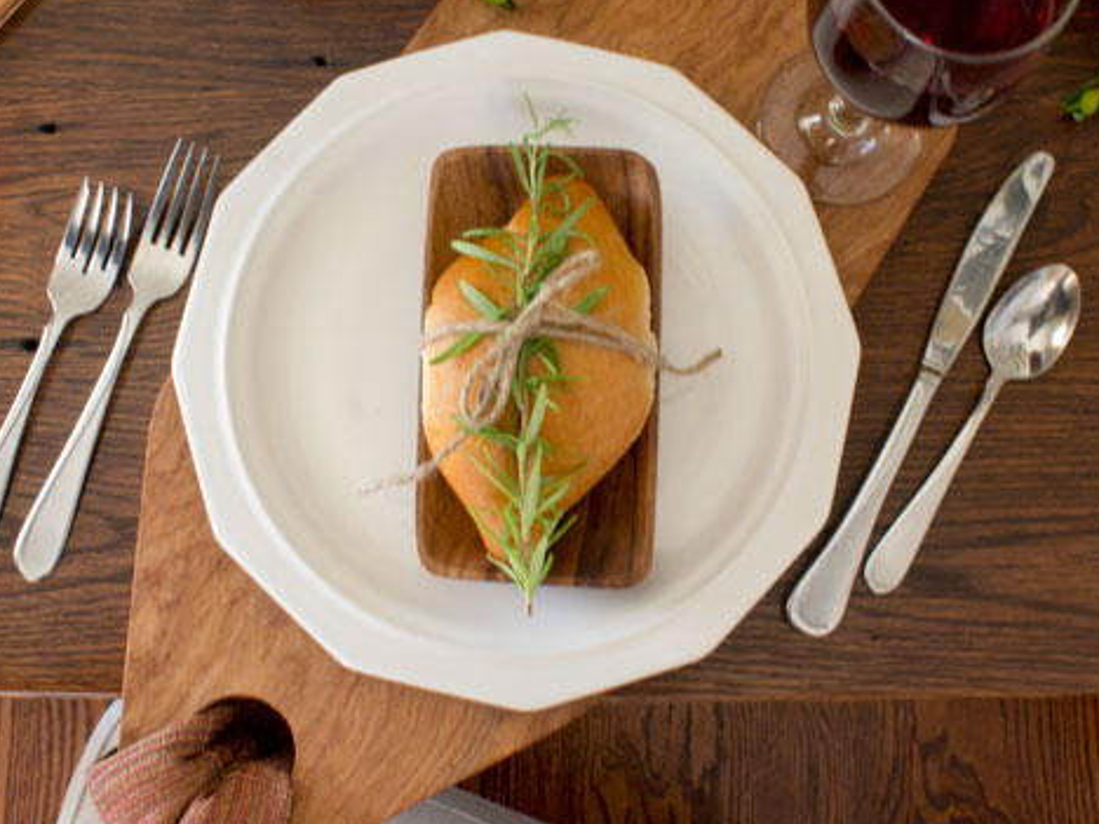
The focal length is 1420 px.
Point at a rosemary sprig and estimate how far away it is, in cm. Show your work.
Location: (538, 360)
Edge pixels: (529, 102), (529, 609)
Size in pixels = 609 − 102 = 507 px
Real size ≈ 18.8 cm
Depth = focal length × real size ÷ size in pixels = 1420 × 18.8 ÷ 507 = 52.7 cm
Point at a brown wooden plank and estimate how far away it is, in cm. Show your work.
Location: (630, 477)
Edge pixels: (560, 149), (560, 581)
Size in pixels = 581 − 149 = 432 px
Real size ≈ 17.0 cm
Depth = focal length × real size ÷ size in pixels = 1420 × 17.0 ÷ 432 = 55.9 cm
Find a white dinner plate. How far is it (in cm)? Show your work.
Location: (358, 372)
Edge pixels: (179, 348), (846, 400)
Size in pixels = √((846 − 179)² + (400 − 348)²) = 669 px
Real size ≈ 27.8 cm
Depth = focal length × real size ÷ size in pixels = 1420 × 27.8 ÷ 669 = 59.0 cm
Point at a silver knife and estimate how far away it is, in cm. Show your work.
Location: (938, 358)
Edge pixels: (801, 630), (1041, 151)
Size in pixels = √((1041 − 801)² + (630 − 151)²) = 536 px
Real size ≈ 23.0 cm
Depth = focal length × real size ÷ size in pixels = 1420 × 23.0 ÷ 536 = 60.9 cm
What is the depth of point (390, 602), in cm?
57.5
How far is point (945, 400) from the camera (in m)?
0.618
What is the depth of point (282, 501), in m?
0.578
